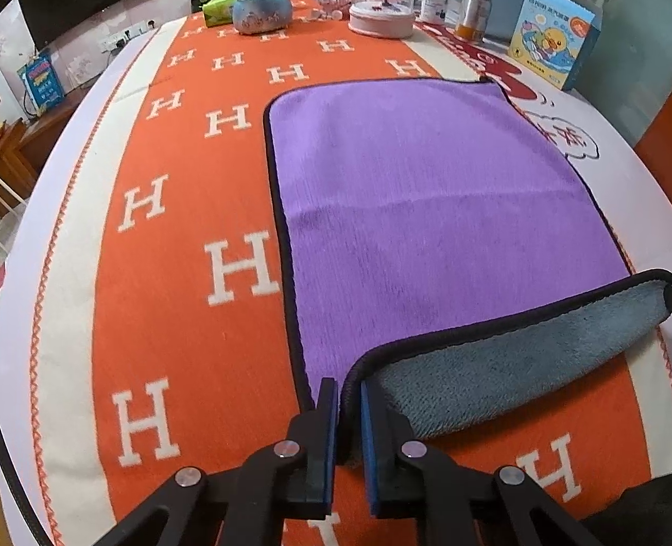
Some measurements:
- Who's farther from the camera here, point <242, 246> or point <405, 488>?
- Point <242, 246>.
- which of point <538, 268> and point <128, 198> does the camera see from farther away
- Point <128, 198>.
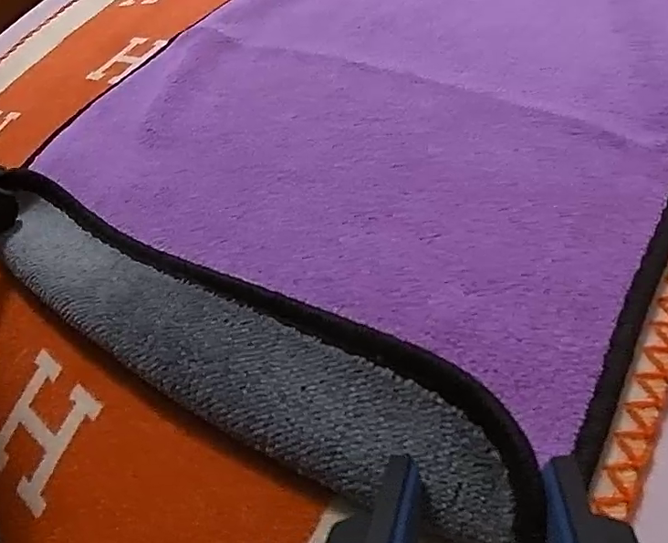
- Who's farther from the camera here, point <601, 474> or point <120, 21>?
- Point <120, 21>.
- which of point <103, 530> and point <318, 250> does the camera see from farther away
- Point <318, 250>.
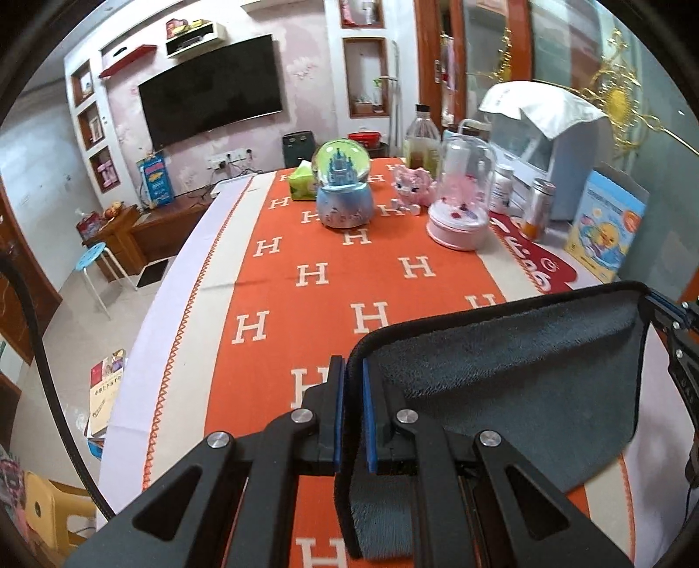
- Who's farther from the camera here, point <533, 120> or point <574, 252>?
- Point <574, 252>.
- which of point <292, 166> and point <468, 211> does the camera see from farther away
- Point <292, 166>.
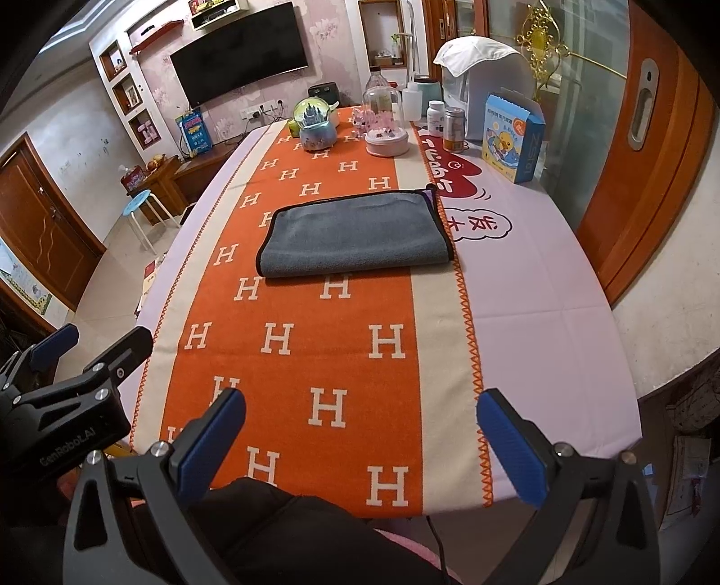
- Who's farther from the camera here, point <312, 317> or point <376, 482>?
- Point <312, 317>.
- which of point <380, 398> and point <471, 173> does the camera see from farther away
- Point <471, 173>.
